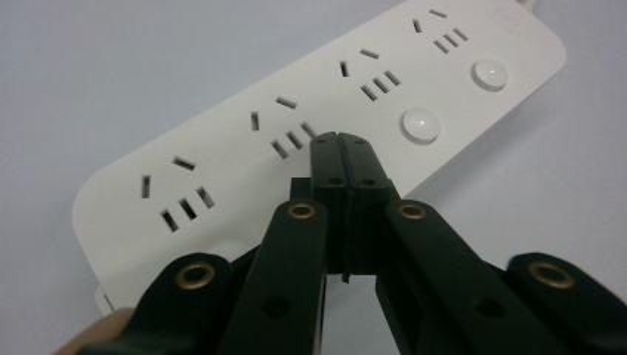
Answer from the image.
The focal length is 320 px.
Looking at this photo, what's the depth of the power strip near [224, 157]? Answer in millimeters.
112
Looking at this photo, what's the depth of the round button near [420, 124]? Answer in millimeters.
125
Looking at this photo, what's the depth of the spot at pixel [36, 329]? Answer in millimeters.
113
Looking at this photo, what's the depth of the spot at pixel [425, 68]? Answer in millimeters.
138
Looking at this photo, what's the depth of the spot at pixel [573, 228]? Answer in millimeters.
145
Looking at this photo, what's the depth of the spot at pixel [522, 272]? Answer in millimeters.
61
